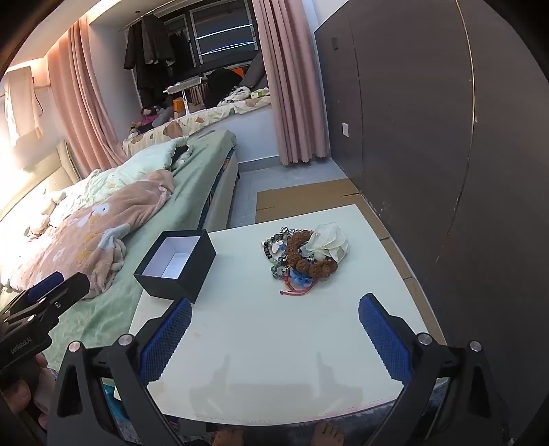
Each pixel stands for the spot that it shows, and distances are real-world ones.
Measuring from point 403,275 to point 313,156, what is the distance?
1.379 m

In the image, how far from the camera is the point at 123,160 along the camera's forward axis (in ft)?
5.228

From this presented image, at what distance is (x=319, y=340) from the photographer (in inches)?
9.22

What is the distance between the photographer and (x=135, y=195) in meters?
0.594

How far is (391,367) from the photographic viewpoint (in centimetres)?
6.3

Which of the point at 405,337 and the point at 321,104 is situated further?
the point at 321,104

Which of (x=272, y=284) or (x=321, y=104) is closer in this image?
(x=272, y=284)

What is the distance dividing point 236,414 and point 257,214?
46.45 inches

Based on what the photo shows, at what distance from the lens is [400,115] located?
0.617 metres

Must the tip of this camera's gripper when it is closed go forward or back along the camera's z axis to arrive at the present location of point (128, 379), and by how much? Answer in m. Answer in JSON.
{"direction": "back", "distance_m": 0.087}

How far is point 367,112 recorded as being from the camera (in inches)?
34.39

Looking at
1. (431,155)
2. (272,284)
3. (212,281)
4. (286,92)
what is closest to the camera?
(272,284)

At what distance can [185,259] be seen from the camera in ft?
1.285

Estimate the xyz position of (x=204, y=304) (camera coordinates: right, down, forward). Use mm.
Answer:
(-110, 109, 307)

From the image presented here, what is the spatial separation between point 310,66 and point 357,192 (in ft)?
3.413

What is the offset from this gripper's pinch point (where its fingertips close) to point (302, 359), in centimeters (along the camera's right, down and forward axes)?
(3.2, 11.1, 9.0)

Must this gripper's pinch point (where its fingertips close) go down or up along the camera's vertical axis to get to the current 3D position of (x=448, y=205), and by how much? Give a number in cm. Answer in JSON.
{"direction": "up", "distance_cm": 12.8}

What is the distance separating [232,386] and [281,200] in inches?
49.24

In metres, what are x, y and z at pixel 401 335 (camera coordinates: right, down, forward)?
(0.050, 0.040, 0.066)

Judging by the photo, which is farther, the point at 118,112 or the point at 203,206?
the point at 118,112

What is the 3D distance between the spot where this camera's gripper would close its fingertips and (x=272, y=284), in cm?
19.3

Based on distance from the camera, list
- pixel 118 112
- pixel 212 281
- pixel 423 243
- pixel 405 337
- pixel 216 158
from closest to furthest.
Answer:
pixel 405 337 → pixel 212 281 → pixel 423 243 → pixel 216 158 → pixel 118 112

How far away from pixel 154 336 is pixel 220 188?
1.075m

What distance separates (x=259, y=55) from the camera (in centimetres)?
145.2

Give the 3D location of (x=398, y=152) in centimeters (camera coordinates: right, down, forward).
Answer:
(51.6, -34.4, 72.3)

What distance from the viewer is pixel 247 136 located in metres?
1.687

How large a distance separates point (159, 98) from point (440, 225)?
263.6cm
